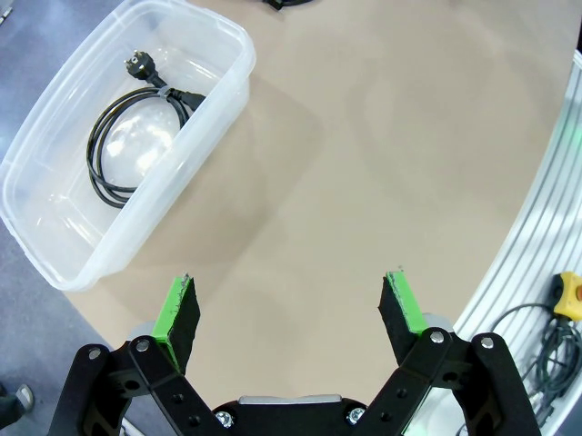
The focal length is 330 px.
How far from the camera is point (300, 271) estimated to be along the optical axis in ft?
1.255

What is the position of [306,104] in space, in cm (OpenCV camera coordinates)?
(2.1, -15.1, 40.2)

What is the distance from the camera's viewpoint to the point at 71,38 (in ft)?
4.754

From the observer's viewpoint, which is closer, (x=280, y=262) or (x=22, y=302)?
(x=280, y=262)

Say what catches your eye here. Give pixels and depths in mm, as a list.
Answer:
- bin (205, 127): 309 mm

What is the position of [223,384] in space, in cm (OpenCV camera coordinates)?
(-8.4, 20.2, 37.2)

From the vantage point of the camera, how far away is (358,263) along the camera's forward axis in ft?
1.248

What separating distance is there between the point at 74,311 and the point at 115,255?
1.326 metres

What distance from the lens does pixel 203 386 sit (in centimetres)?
37.2

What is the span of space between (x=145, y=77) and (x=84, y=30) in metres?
1.779

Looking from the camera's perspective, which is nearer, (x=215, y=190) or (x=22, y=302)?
(x=215, y=190)

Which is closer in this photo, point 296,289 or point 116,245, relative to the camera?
point 116,245

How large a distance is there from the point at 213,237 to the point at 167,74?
0.768 ft

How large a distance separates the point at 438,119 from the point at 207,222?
1.076 ft

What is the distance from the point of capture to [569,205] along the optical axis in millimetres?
514

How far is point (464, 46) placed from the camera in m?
0.404

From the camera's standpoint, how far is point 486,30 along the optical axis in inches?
15.98

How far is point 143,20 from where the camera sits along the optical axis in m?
0.342
